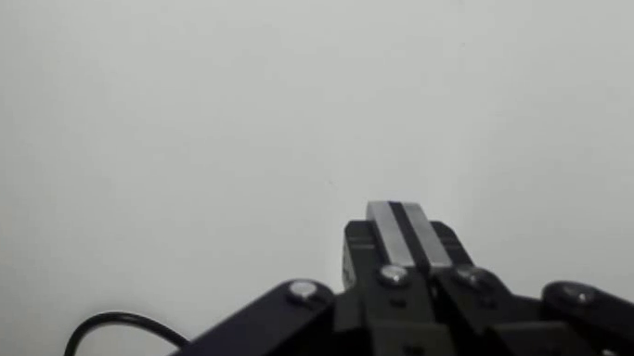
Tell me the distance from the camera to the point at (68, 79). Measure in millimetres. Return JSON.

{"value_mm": 347}

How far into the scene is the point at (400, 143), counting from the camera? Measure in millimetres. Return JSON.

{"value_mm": 376}

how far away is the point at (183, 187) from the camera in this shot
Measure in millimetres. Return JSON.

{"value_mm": 383}

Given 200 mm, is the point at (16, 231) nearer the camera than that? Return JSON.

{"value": false}

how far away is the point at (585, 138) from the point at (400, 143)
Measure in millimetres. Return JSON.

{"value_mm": 106}

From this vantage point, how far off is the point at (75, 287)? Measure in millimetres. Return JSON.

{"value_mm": 414}

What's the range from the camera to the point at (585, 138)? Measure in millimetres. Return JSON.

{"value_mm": 381}

